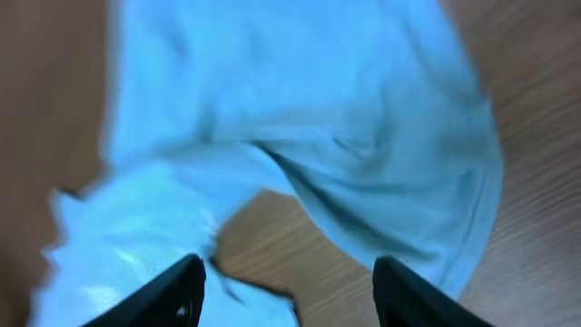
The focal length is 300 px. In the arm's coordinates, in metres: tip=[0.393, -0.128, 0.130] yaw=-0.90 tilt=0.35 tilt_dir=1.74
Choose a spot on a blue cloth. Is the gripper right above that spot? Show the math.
Blue cloth: pixel (310, 99)
Going straight down, the gripper lands at: (343, 165)
Error right in the image ≈ -0.027 m
Error up in the image ≈ 0.047 m
Image right, in the arm's axes = (cos(yaw), sin(yaw)) = (cos(-0.90), sin(-0.90)) = (0.622, -0.783)
Image up, in the arm's axes = (-sin(yaw), cos(yaw)) = (0.783, 0.622)
Move = error right · image right + error up · image up = -0.027 · (0.622, -0.783) + 0.047 · (0.783, 0.622) = (0.020, 0.050) m
Goal = tip + move = (0.393, -0.128) + (0.020, 0.050) = (0.413, -0.078) m
Length of the move = √(0.020² + 0.050²) = 0.054 m
Lined up (within 0.02 m)? 0.054 ≥ 0.02, so no
